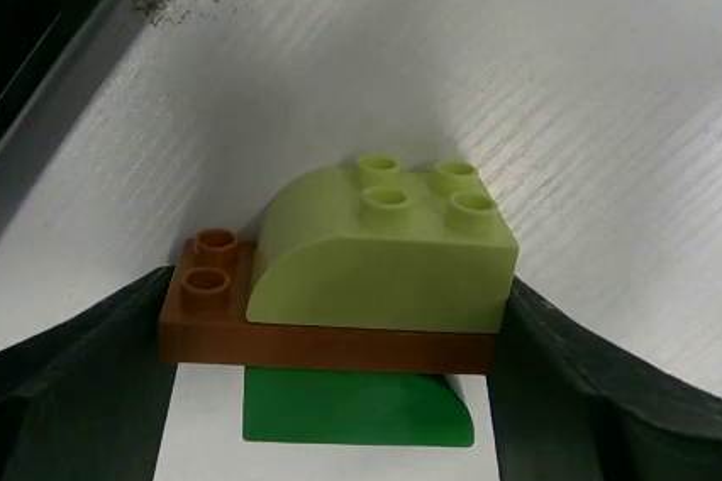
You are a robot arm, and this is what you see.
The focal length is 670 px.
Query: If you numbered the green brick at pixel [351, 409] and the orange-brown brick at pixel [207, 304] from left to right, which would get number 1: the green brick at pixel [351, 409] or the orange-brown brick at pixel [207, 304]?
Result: the orange-brown brick
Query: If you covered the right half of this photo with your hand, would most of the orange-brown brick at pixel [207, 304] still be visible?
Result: yes
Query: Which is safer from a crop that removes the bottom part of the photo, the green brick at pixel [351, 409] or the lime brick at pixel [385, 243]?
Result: the lime brick
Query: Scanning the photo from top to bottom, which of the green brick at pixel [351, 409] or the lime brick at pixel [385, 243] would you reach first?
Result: the lime brick
